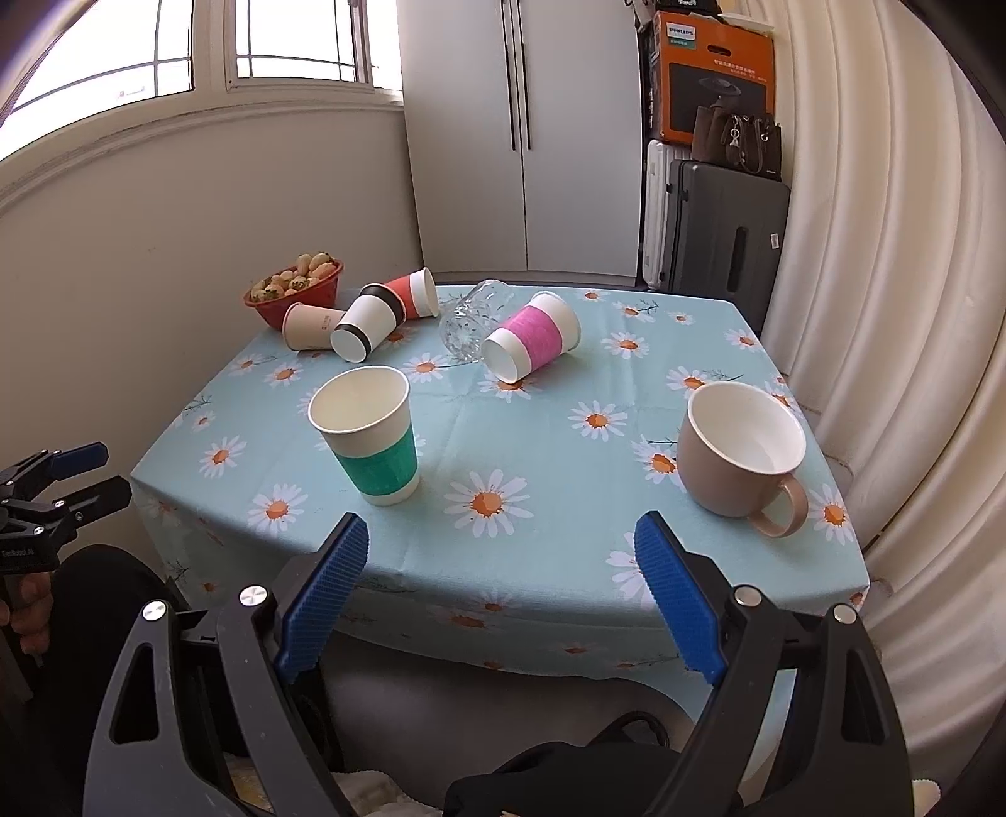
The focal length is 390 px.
<question>Which side edge of the image is the red cup @ (414, 293) not nearer to than the beige mug, left or right?
A. left B. right</question>
<answer>B.</answer>
<question>Towing the black-banded cup @ (366, 322) and the beige mug away from the lens together, is the black-banded cup @ (366, 322) the trailing one?
A. yes B. no</question>
<answer>B.</answer>
<question>Which side of centre, right or left, is the only one the tan cup @ (307, 325) is present in?
A. right B. left</question>
<answer>B.</answer>
<question>If this image were shown on a transparent display and viewed from its front, is the beige mug to the right or left of the tan cup @ (307, 325)?
A. left B. right</question>
<answer>B.</answer>
<question>If both were the same real size, which would look smaller in the photo: the beige mug or the black-banded cup @ (366, 322)?
A. the beige mug B. the black-banded cup</question>
<answer>B.</answer>
